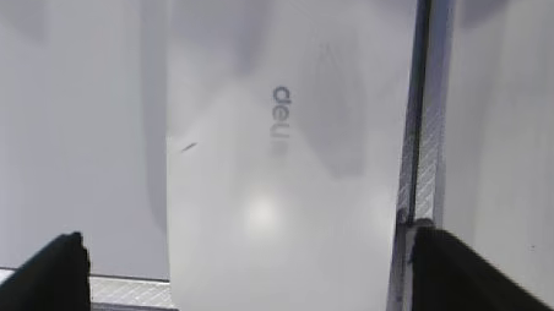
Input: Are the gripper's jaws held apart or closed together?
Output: Held apart
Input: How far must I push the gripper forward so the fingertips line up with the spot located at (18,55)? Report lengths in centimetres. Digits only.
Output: 9.7
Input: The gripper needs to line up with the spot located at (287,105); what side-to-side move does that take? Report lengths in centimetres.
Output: 1.1 to the right
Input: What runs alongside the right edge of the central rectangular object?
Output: A textured metallic strip with a dark gap runs alongside its right edge.
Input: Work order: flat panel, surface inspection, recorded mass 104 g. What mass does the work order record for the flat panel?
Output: 104 g
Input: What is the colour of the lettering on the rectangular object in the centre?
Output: The lettering is grey.
